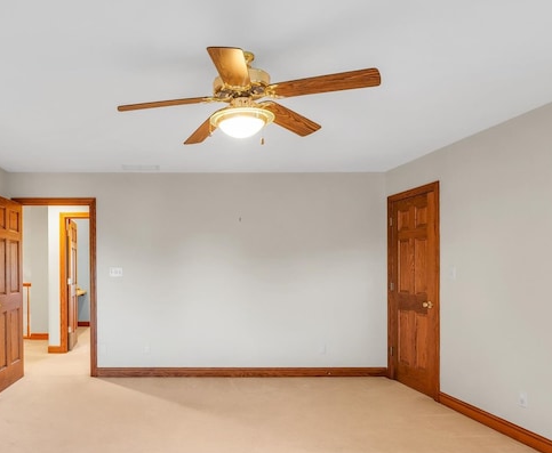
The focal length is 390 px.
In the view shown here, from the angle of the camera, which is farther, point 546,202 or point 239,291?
point 239,291

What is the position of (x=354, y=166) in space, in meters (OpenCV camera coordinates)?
(0.91, -0.70, 4.72)

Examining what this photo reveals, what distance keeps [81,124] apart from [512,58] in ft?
9.66

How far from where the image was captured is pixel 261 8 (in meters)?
1.77

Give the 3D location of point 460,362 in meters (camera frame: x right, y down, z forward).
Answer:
(1.69, 1.26, 3.65)

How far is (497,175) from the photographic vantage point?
3389 mm

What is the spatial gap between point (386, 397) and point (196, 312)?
2327mm

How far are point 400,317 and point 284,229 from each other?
1.73 meters

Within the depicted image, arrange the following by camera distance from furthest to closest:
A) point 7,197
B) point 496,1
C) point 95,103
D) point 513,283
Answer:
point 7,197
point 513,283
point 95,103
point 496,1

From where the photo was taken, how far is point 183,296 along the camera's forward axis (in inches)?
183

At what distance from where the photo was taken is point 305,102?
9.02 feet

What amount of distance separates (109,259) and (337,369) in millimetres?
3083

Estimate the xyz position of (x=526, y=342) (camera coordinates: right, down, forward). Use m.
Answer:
(1.88, 0.89, 3.03)

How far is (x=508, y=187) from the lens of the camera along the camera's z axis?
3.29 metres

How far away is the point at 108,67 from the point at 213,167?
2.39 m

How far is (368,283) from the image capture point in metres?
4.88

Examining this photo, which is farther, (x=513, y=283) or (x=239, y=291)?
(x=239, y=291)

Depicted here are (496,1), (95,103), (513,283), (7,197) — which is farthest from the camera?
(7,197)

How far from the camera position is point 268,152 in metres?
4.03

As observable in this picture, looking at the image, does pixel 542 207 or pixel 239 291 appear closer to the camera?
pixel 542 207

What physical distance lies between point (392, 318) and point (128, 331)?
125 inches

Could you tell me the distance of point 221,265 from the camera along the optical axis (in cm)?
475

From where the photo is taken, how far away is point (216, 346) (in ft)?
15.2
